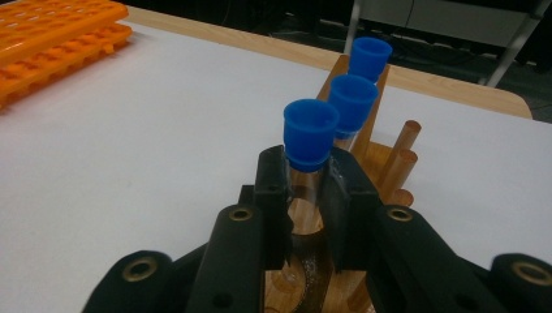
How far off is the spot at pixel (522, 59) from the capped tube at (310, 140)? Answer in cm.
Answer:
221.6 cm.
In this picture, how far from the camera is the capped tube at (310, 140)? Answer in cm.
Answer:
7.3 cm.
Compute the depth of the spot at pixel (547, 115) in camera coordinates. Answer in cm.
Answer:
137.5 cm.
